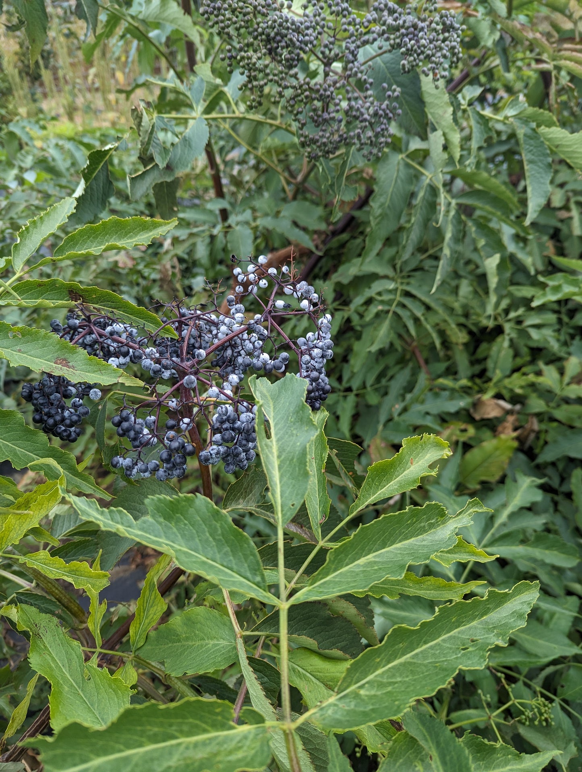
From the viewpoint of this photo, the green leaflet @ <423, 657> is 28 centimeters away.
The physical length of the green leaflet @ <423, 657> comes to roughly 10 centimeters.
